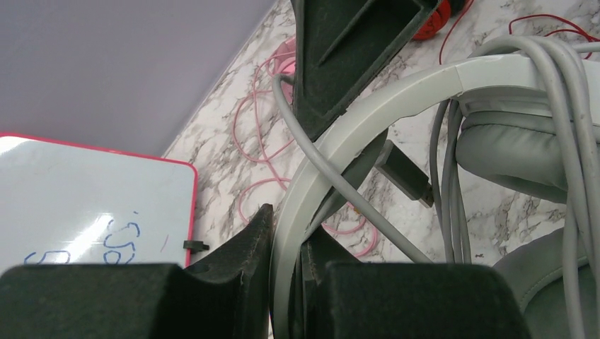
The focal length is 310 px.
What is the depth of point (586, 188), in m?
0.10
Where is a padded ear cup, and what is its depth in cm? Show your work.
Pixel: (506, 145)
Endpoints: (461, 134), (561, 162)
Size in pixels = sqrt((561 - 461)^2 + (162 - 134)^2) = 104 px
Physical size ≈ 3.7 cm
Distance = focal length * physical size / size in pixels = 310 * 3.7 / 104 = 11.0 cm
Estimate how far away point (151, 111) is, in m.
0.64
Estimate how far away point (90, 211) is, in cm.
46.4
